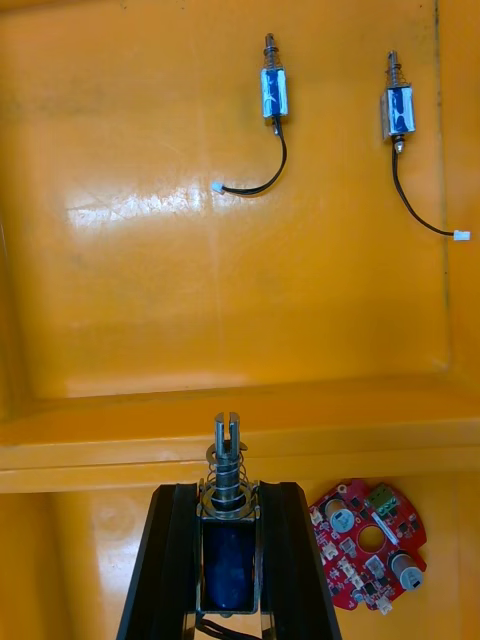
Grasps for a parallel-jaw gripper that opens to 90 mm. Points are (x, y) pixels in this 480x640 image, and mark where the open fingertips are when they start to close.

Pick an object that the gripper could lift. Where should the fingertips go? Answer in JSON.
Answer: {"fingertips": [[364, 108], [426, 103]]}

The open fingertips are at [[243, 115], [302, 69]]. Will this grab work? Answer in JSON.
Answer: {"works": true}

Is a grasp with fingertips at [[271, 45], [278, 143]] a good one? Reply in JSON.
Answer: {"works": false, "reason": "slips"}

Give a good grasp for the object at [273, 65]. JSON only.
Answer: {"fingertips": [[244, 91], [301, 86]]}

